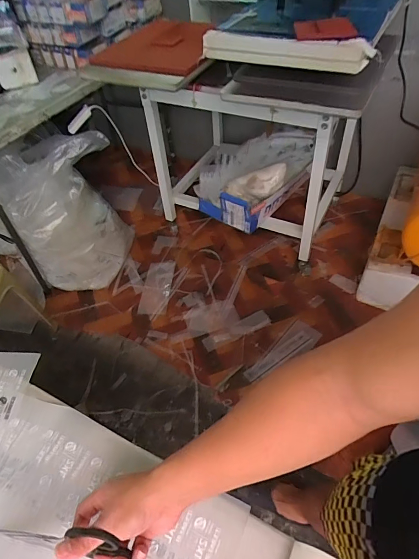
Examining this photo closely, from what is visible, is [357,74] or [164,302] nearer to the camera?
[357,74]

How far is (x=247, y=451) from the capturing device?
0.359 meters

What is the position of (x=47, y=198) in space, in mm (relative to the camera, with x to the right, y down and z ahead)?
(-631, -315, 1409)

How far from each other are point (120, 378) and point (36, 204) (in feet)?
2.365

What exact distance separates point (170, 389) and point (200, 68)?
1.083m

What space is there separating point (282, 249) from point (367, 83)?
0.917 metres

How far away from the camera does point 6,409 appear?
584 millimetres

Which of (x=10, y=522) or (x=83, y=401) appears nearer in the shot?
(x=10, y=522)

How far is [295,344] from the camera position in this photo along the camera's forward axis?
1.454 metres

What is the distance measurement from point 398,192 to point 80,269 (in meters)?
1.474

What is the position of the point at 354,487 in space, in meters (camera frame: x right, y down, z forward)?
(0.234, 0.336, 0.586)

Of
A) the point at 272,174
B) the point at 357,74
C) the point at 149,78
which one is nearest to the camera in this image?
the point at 357,74

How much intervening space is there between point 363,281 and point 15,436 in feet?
4.235

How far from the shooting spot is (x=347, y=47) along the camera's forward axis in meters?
0.823

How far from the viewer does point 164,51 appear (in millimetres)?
1141

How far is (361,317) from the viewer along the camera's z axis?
4.929 feet

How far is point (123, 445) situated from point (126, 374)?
2.890 ft

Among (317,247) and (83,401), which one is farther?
(317,247)

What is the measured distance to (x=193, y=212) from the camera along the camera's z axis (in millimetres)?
1872

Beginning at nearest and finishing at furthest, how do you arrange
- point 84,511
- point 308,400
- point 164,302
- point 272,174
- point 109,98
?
point 308,400 < point 84,511 < point 272,174 < point 164,302 < point 109,98

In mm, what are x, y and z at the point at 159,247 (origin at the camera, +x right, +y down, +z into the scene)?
(-251, -158, 1810)

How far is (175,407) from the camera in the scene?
132.0cm

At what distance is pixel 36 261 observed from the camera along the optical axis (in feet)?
5.111
